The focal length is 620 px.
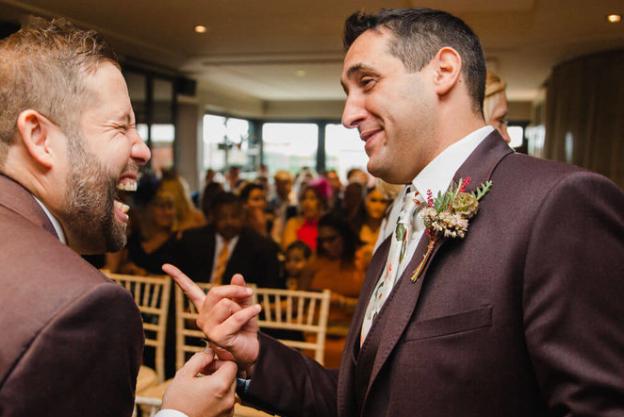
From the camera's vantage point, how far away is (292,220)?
6.41 meters

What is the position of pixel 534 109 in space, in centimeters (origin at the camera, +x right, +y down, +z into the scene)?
(508, -223, 1486)

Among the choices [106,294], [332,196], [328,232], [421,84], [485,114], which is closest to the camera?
[106,294]

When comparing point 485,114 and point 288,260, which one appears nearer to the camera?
point 485,114

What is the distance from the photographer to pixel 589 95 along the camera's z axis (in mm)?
9089

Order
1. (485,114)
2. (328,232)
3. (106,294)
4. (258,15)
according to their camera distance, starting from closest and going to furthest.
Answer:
(106,294)
(485,114)
(328,232)
(258,15)

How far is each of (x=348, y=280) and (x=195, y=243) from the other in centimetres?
113

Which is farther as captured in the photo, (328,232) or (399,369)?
(328,232)

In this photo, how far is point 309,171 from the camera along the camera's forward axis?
44.2 feet

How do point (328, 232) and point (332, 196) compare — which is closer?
point (328, 232)

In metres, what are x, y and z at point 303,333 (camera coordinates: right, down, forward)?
(-0.06, 0.80, 3.93)

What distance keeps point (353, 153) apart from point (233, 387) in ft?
53.1

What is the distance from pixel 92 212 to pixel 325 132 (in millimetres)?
15828

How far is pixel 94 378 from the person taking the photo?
791 millimetres

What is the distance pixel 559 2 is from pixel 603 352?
5936 mm

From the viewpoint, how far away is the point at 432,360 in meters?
1.04

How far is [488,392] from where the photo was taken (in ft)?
3.31

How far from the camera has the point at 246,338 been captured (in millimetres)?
1356

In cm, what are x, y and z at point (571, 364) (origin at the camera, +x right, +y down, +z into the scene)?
(37, 22, 91)

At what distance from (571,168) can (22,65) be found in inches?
36.3

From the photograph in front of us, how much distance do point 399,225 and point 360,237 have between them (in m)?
4.01

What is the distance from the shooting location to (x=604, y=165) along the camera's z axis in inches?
357

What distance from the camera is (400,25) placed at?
1297 millimetres
